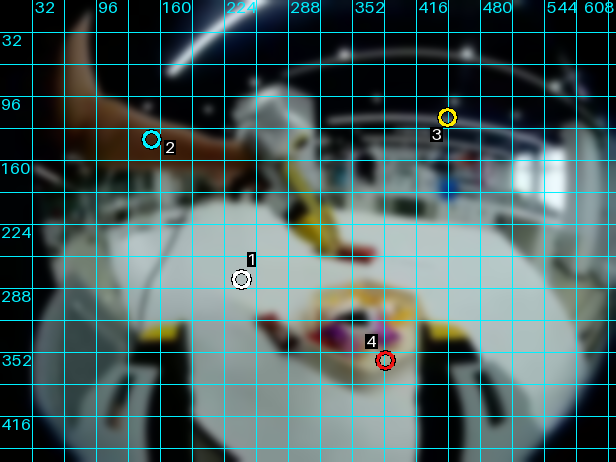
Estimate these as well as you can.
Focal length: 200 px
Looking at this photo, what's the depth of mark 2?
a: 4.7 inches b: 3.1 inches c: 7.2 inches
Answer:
c
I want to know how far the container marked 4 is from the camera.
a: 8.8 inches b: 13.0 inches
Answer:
a
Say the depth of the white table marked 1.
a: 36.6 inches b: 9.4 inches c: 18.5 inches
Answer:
c
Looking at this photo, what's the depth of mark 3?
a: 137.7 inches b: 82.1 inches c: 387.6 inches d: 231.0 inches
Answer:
a
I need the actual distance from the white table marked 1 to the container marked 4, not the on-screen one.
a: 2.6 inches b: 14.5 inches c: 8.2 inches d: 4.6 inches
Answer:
b
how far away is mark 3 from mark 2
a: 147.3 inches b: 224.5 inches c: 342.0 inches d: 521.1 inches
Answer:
b
